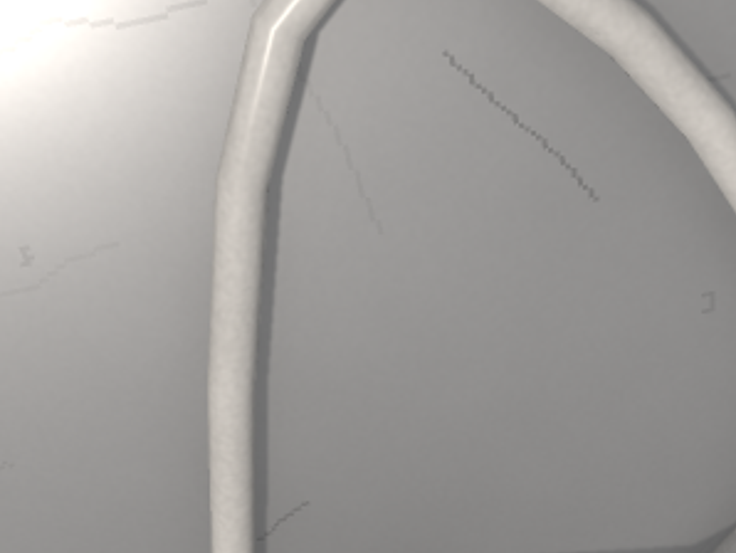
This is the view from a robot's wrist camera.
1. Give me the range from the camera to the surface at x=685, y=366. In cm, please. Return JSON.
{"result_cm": 10.0}
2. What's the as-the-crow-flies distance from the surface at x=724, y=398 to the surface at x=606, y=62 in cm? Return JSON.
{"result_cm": 4.0}
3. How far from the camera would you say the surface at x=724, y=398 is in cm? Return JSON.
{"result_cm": 10.2}
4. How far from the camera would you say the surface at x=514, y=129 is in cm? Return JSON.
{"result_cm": 8.7}
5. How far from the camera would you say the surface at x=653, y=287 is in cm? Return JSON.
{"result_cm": 9.6}
